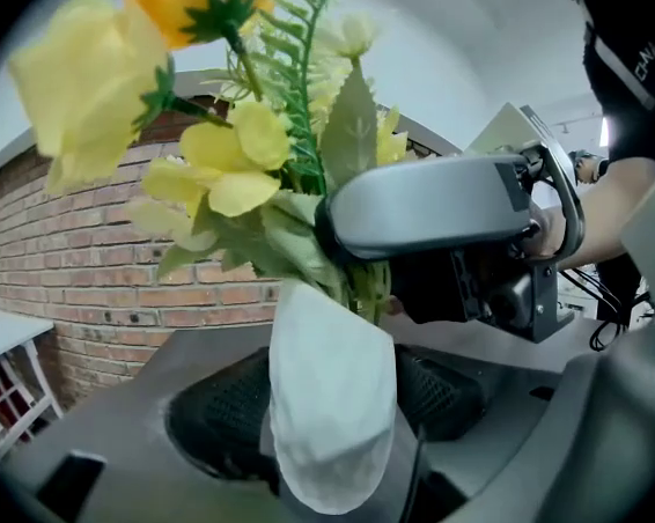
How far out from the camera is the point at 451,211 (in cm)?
4.7

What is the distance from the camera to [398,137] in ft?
0.30

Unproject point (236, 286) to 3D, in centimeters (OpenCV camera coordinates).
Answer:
(-25.3, 6.8, 45.6)

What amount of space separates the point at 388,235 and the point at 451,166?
3.1 cm

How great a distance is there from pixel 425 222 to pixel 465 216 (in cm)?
1.5

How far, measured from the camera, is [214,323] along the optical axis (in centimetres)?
43.6

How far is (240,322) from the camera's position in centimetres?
46.2

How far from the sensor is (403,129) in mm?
535

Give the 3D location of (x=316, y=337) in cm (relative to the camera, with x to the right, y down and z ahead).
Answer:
(-0.4, 3.0, 6.6)

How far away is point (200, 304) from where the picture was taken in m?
0.42

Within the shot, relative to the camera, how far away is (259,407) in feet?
0.22

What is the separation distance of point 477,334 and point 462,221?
0.51 m

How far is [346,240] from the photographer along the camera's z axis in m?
0.06

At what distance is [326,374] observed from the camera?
0.06 m

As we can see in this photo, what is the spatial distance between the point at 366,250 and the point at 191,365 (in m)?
0.41

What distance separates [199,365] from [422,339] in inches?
19.61

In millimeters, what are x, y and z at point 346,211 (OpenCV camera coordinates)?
(6, -16, 54)
